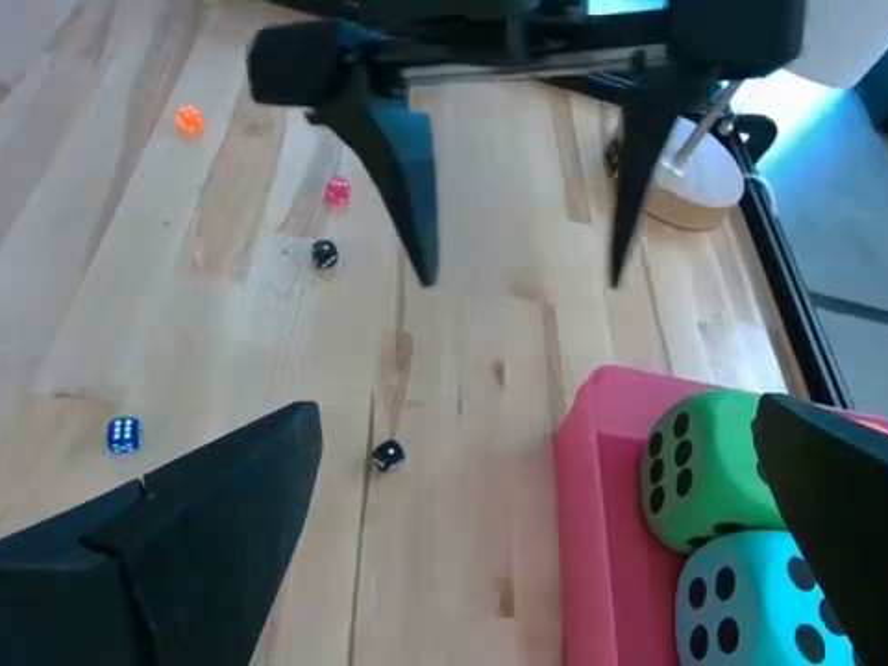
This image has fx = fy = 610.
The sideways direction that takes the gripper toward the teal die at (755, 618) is right.
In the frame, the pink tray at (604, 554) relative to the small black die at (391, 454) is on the right.
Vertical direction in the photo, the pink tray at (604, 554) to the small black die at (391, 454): up.
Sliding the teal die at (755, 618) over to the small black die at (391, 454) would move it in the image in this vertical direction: up.
